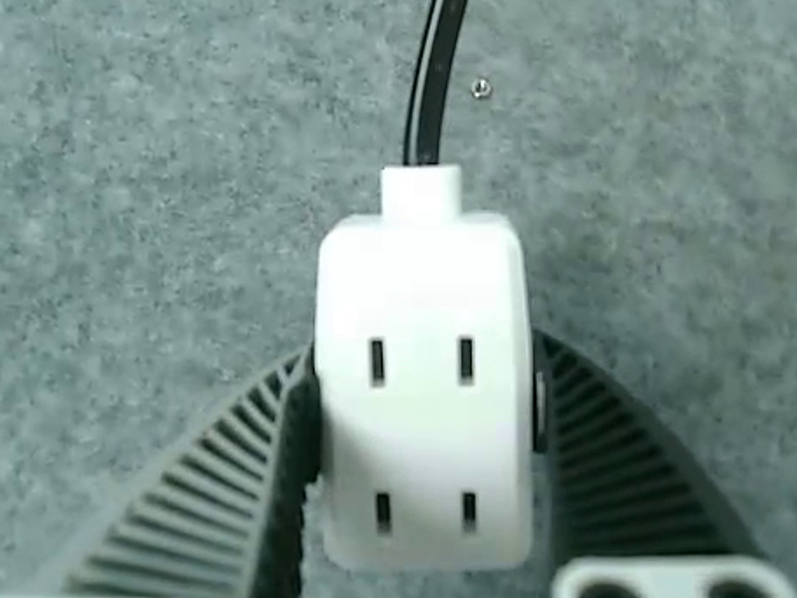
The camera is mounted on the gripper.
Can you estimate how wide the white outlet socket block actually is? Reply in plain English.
The white outlet socket block is approximately 30mm in width.

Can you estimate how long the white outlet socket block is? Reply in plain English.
In the real world, the longest dimension of the white outlet socket block is about 57mm.

